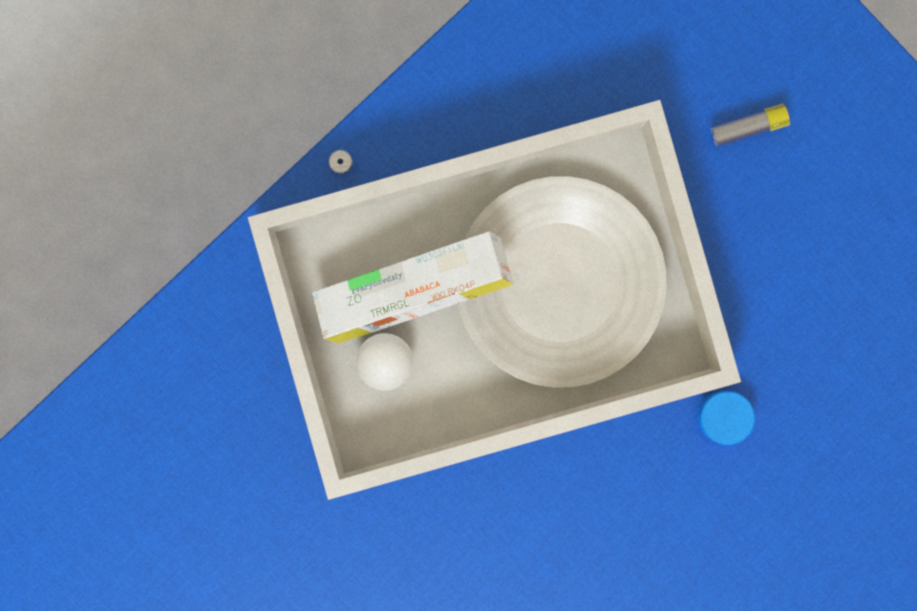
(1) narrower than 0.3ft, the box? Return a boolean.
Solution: true
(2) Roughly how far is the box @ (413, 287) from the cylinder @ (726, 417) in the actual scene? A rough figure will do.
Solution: 1ft
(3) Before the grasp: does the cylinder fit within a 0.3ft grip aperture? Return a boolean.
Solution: true
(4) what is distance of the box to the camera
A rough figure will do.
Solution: 5ft
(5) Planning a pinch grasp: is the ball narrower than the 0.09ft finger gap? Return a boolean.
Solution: false
